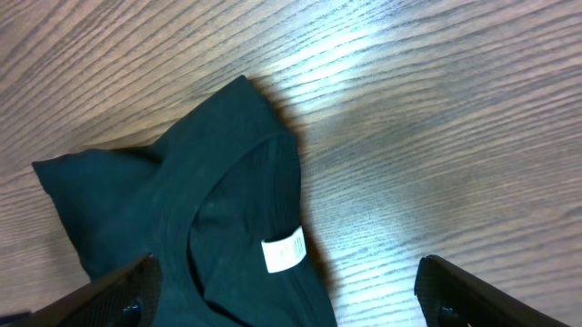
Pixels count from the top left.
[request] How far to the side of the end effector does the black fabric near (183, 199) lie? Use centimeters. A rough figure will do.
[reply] Left by 9 cm.
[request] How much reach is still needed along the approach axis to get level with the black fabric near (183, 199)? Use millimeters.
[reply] Around 143 mm.
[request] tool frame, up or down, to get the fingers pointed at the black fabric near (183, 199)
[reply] Down.
